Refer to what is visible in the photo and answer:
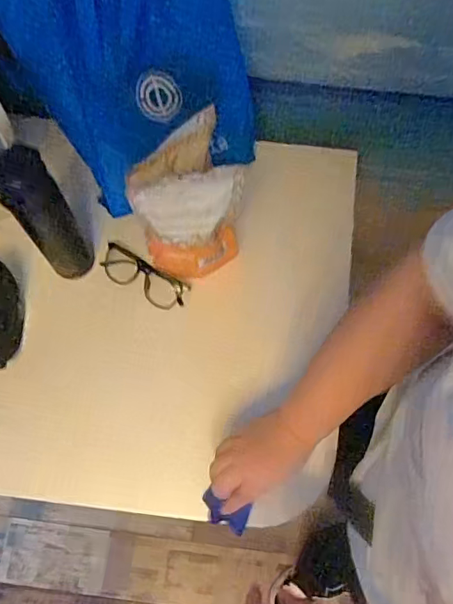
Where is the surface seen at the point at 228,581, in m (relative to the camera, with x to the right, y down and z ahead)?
(0.004, 0.769, 1.214)

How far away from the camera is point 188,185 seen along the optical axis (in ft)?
1.941

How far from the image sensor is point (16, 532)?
1.236m

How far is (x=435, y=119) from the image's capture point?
82.5 centimetres

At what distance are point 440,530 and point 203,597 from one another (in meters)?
1.168

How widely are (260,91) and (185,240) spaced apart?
0.294m

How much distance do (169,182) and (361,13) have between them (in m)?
0.363

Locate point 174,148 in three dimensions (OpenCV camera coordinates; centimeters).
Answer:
(-6.1, -16.6, 60.4)

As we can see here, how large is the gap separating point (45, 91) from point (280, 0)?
32.3cm

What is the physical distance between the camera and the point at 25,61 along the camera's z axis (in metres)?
0.684

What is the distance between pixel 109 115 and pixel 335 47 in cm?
32.8

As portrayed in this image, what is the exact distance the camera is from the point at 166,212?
61.5 centimetres

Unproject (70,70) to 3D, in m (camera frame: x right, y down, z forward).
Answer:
(-0.202, -0.283, 0.690)

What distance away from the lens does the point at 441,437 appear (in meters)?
0.266

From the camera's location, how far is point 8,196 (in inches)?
23.04

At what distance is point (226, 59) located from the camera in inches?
29.83

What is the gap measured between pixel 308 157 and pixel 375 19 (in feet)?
0.704

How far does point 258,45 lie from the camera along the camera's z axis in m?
0.746
